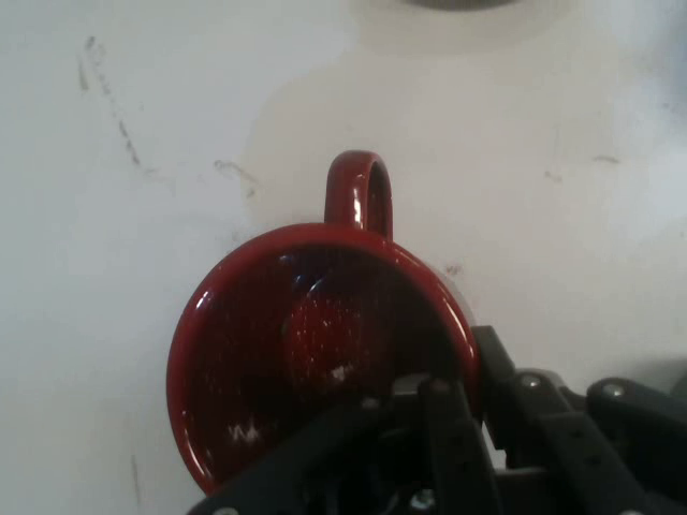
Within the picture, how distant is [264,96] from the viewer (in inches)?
12.98

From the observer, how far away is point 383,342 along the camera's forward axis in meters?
0.230

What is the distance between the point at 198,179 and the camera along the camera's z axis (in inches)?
13.16

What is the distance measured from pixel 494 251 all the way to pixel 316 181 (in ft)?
0.305

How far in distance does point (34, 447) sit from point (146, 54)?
216 mm

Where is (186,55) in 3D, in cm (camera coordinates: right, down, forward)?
(-8.2, -10.5, 34.1)

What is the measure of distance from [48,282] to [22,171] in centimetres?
6.4

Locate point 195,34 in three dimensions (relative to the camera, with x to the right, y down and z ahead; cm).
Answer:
(-7.7, -11.6, 34.0)

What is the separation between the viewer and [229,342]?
21.0 centimetres

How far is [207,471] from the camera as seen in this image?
18.4 centimetres

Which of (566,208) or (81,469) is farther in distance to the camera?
(81,469)

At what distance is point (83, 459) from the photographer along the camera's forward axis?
0.337 meters

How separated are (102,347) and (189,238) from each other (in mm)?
73

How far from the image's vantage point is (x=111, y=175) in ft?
1.132

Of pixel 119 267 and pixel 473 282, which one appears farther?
pixel 119 267

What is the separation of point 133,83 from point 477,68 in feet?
0.584

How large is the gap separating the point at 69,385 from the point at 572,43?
0.986 feet

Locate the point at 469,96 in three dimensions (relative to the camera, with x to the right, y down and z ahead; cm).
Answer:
(5.9, -7.6, 30.7)

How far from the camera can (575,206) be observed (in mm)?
293

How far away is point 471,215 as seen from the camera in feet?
0.996

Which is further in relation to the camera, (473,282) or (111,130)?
(111,130)
